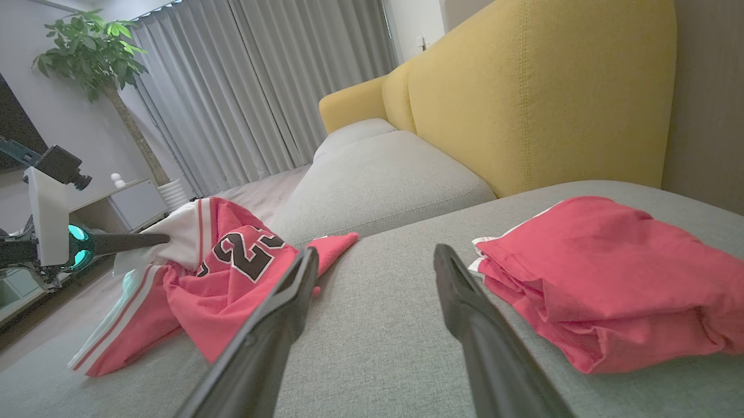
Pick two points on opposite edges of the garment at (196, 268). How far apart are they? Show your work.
Actual size ≈ 22.8 cm
Opposite edges: (116, 369), (245, 209)
Apparent size = √((245 − 116)² + (369 − 209)²) = 206 px
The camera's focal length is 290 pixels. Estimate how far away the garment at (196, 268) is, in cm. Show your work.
Distance from the camera = focal length × actual size / apparent size = 290 × 22.8 / 206 = 32.1 cm
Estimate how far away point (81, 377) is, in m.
0.317
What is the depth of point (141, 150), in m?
2.832
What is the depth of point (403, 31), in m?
2.426
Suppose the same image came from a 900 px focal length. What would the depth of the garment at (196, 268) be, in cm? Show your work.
Distance from the camera = focal length × actual size / apparent size = 900 × 22.8 / 206 = 99.6 cm
